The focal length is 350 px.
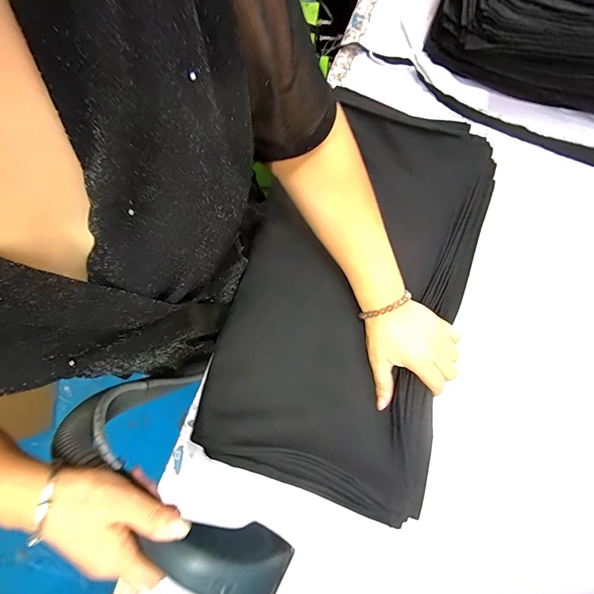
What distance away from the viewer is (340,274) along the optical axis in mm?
444

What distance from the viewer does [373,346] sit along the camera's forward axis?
1.437ft

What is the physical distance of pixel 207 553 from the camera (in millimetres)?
288

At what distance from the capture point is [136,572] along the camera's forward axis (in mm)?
277

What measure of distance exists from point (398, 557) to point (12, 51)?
614mm

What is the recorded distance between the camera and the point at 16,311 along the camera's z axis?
173mm

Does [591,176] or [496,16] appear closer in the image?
[496,16]

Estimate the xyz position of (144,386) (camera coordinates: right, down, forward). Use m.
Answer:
(-0.215, 0.126, 0.496)

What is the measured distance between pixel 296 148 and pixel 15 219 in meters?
0.219

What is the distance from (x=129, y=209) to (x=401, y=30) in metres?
0.620

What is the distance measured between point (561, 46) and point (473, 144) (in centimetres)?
19.8

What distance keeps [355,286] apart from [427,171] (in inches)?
7.84

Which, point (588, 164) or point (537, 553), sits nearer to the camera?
point (537, 553)

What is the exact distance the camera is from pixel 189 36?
166mm

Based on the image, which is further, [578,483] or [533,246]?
[533,246]

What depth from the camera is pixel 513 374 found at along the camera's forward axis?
0.591 meters

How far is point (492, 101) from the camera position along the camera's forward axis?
576 millimetres

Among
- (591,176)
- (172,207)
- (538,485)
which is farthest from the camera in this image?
(591,176)

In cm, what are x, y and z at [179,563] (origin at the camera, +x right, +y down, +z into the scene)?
(-9.6, 21.7, 28.5)

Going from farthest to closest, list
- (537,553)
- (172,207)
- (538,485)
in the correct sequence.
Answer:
(538,485), (537,553), (172,207)

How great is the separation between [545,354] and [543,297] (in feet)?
0.316

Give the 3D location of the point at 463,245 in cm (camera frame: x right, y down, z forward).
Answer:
(23.4, -7.3, 49.2)

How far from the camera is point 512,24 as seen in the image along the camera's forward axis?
0.475m
